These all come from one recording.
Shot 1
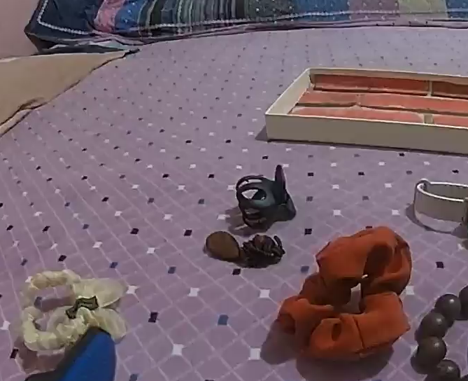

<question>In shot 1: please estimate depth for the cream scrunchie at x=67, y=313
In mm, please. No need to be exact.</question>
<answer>approximately 300 mm</answer>
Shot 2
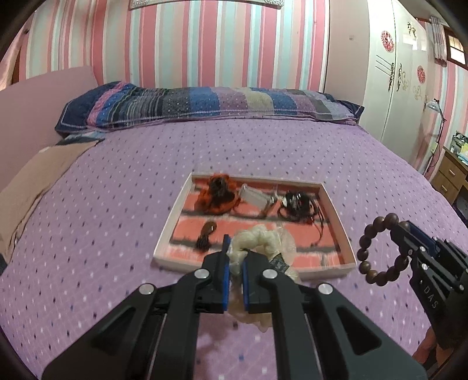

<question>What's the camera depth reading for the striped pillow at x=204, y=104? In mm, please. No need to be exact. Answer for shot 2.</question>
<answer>approximately 910 mm</answer>
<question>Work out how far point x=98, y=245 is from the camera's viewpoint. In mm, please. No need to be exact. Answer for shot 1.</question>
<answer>approximately 385 mm</answer>
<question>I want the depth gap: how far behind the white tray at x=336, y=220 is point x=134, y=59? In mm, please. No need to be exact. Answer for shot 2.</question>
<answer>approximately 753 mm</answer>
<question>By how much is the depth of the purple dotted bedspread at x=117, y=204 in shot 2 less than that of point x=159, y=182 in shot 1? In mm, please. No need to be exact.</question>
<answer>106 mm</answer>
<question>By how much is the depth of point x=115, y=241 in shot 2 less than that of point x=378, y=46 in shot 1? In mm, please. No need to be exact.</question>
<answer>692 mm</answer>
